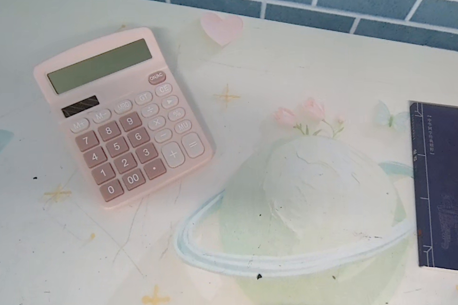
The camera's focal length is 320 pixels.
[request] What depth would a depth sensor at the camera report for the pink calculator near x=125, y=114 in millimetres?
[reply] about 308 mm
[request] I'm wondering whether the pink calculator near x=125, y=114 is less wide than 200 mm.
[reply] yep
